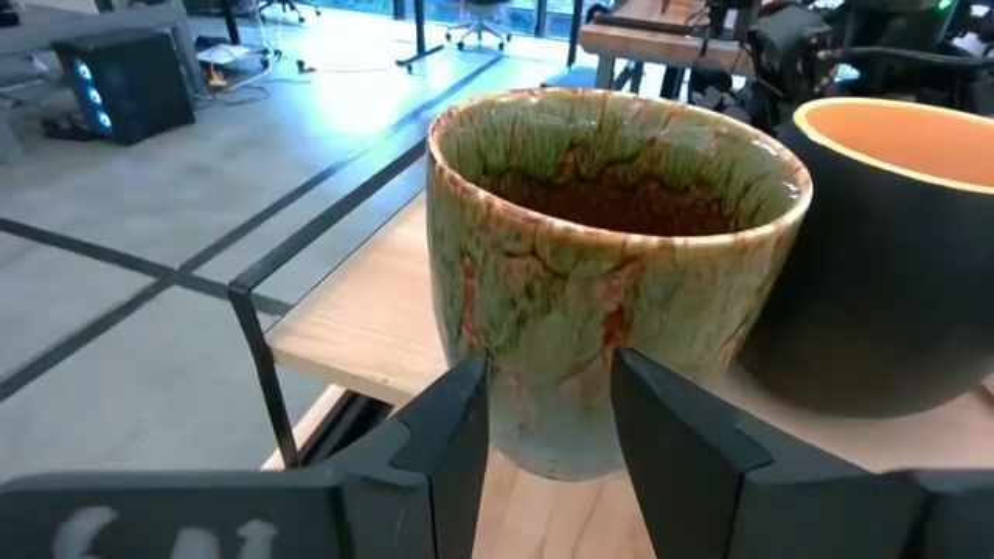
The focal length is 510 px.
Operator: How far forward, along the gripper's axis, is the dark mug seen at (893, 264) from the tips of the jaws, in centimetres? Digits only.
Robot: 4.6
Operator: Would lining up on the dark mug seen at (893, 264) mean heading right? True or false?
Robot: True
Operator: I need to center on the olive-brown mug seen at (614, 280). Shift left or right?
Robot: right
